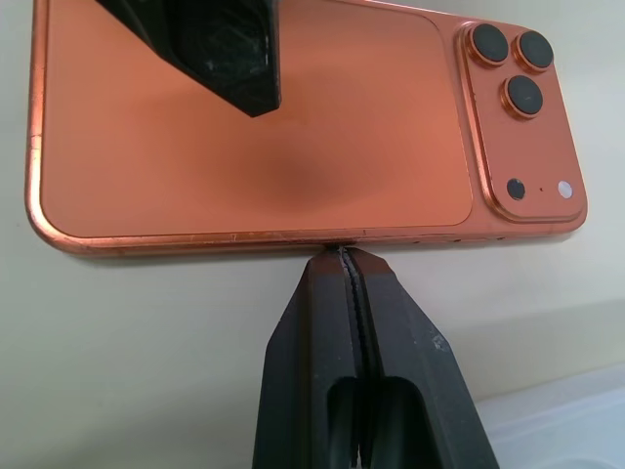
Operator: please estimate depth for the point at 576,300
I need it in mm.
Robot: 118 mm
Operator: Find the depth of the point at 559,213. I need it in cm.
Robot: 11.4 cm
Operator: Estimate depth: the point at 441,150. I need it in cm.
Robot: 11.0 cm
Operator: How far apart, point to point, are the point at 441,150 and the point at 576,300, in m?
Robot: 0.064 m
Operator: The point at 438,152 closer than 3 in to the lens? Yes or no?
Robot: No
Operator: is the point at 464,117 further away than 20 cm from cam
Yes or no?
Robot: No
